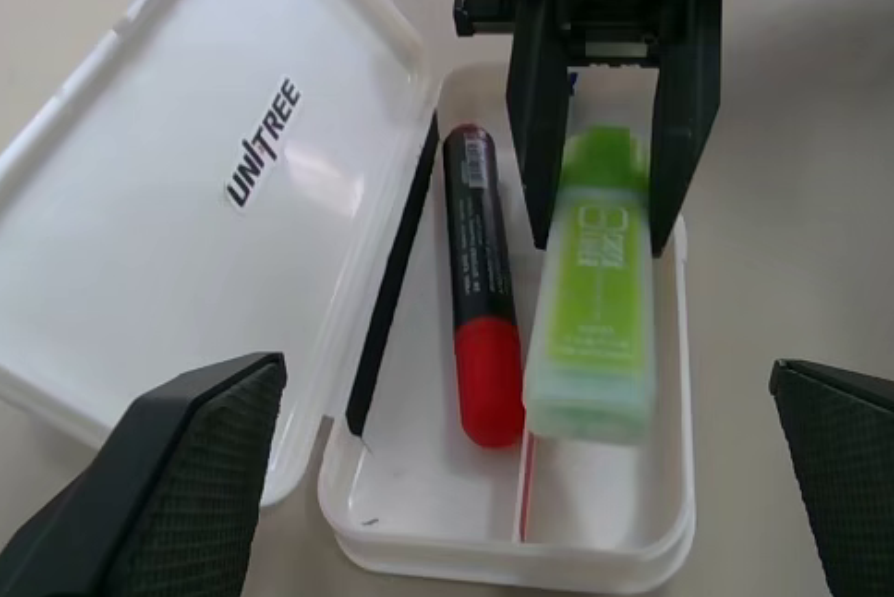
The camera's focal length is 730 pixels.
nearer the camera, the red marker or the highlighter: the highlighter
estimated width of the highlighter: 1.0 in
the red marker width (real): 0.7 in
depth at the open pencil case: 6.7 in
